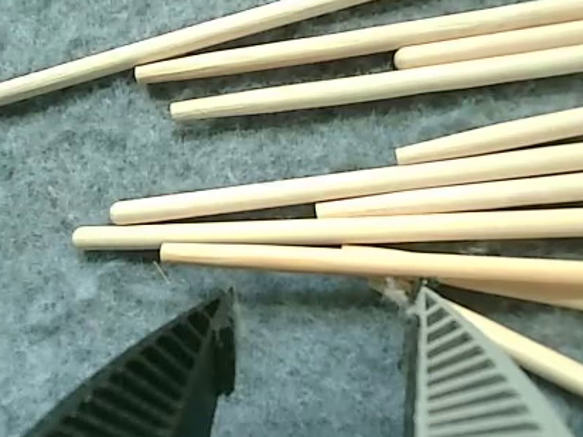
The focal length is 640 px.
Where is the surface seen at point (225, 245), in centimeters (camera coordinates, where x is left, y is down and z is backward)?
(1.4, 0.6, -13.7)

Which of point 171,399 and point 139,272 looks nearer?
point 171,399

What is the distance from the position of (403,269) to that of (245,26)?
0.218ft

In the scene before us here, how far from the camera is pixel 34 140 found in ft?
0.520

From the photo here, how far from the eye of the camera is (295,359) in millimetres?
141

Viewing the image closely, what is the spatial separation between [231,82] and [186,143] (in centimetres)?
1.8

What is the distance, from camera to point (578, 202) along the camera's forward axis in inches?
5.30

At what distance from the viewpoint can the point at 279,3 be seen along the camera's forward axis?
0.146 metres

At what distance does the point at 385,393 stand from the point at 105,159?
0.085 metres

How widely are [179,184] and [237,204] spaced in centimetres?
1.7

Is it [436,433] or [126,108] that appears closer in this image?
[436,433]

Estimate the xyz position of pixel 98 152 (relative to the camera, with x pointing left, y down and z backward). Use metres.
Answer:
(0.048, -0.016, -0.155)

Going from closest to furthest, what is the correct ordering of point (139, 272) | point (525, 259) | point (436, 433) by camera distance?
point (436, 433) < point (525, 259) < point (139, 272)

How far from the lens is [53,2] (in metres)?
0.162

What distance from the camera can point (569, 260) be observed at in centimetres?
13.3

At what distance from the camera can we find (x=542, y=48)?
13.5 cm

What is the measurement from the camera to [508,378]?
0.094m

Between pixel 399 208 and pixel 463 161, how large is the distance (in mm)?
16

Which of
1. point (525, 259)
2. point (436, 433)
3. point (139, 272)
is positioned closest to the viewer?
point (436, 433)

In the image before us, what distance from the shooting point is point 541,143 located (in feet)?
0.442

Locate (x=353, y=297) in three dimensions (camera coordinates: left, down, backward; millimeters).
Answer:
(-13, 17, -140)

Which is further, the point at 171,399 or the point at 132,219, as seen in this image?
the point at 132,219
